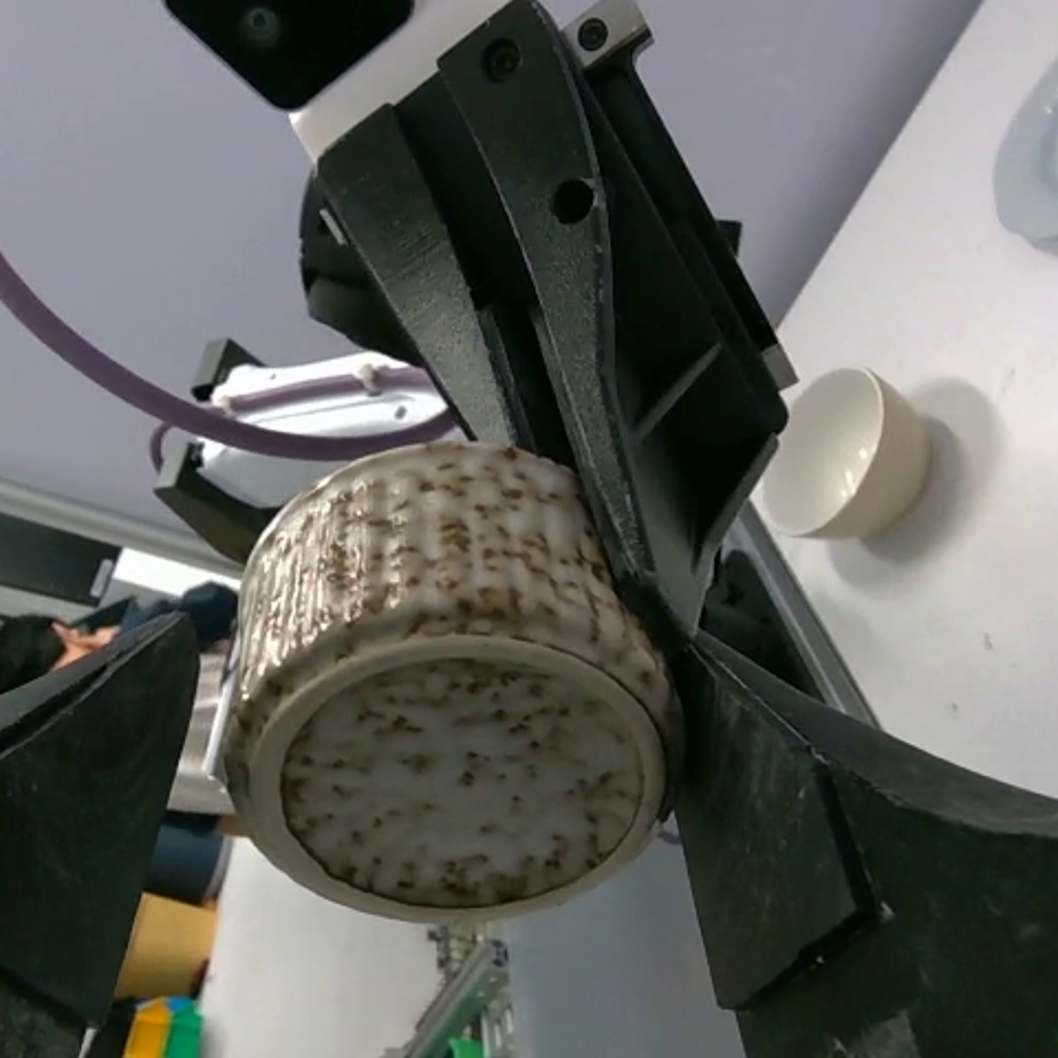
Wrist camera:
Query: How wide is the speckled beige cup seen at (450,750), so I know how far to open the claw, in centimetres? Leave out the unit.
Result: 5.7
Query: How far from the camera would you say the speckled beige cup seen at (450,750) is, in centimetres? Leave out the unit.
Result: 11.8
